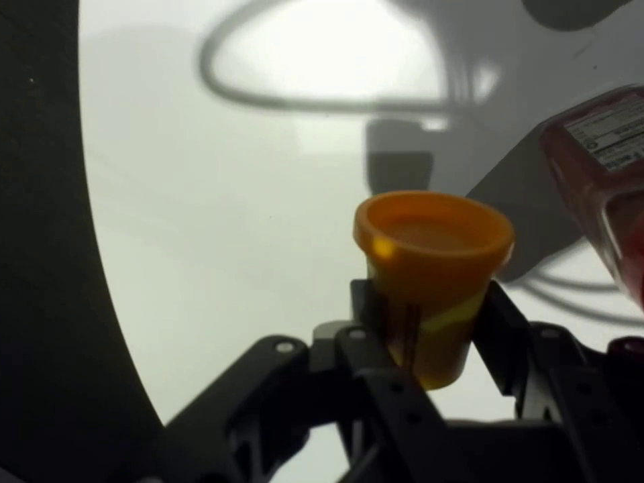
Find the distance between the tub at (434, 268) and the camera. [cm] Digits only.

13.2

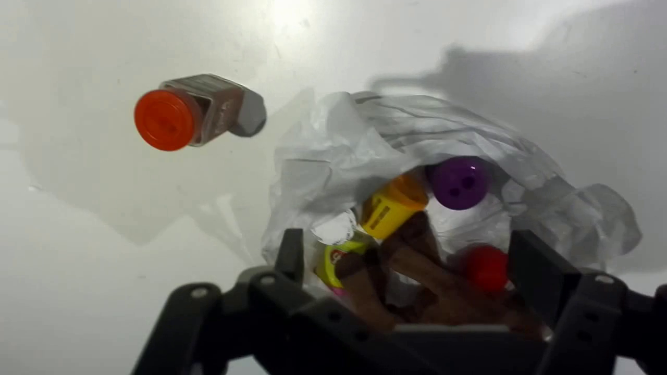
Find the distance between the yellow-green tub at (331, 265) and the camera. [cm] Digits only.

37.1

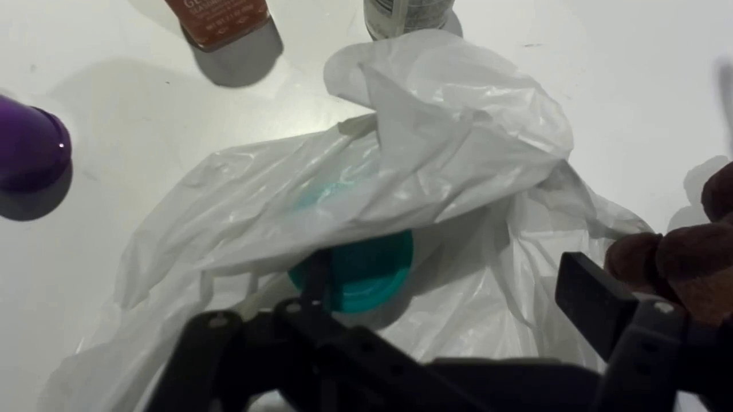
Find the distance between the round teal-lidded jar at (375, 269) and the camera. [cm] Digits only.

16.4

